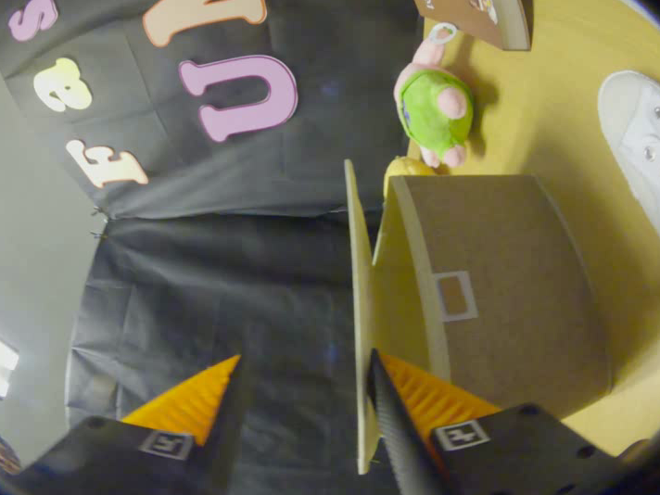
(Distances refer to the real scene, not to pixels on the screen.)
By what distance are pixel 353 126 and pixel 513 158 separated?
22.45 inches

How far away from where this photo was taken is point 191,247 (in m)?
1.04

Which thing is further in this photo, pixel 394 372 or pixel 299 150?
pixel 299 150

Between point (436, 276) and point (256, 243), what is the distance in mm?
890

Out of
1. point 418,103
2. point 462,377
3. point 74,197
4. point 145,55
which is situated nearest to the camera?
point 462,377

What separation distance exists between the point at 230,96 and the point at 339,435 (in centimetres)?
110.9

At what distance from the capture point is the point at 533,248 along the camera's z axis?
21.2 cm

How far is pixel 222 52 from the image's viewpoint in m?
0.57

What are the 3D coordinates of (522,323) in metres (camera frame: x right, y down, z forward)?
(0.134, 0.060, 0.175)

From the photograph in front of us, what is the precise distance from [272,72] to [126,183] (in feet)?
2.60

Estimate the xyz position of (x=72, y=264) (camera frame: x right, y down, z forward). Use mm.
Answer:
(-1171, 100, 1025)

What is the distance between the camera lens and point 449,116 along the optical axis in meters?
0.34

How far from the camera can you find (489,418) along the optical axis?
0.232 feet

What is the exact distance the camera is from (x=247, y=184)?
1.01 meters

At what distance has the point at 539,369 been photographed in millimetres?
153

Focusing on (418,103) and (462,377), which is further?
(418,103)

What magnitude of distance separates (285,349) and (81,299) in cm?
93.3

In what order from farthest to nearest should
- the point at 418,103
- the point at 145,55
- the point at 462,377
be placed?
the point at 145,55, the point at 418,103, the point at 462,377

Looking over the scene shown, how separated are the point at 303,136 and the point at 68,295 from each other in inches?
48.73

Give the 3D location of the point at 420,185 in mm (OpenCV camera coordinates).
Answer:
(80, -61, 253)

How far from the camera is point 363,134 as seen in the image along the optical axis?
82.2 centimetres

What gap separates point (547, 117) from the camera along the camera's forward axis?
22.9cm

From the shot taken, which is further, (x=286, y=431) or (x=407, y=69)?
(x=286, y=431)
